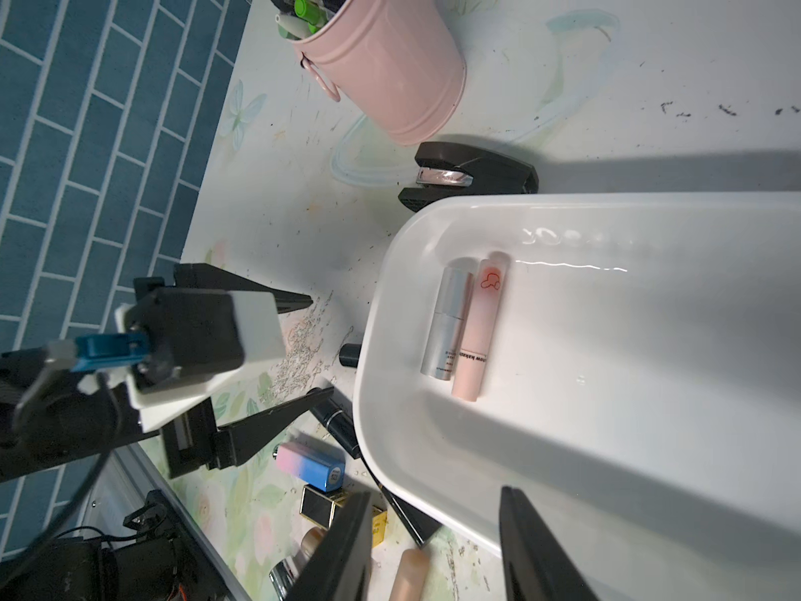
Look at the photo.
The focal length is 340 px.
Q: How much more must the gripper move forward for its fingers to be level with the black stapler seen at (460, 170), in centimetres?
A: Roughly 20.7cm ahead of the tips.
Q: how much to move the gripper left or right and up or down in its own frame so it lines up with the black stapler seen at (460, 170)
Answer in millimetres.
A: Go 24mm to the right and 63mm up.
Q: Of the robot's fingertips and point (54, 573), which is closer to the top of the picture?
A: The robot's fingertips are closer to the top edge than point (54, 573).
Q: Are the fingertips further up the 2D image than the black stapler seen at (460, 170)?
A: No.
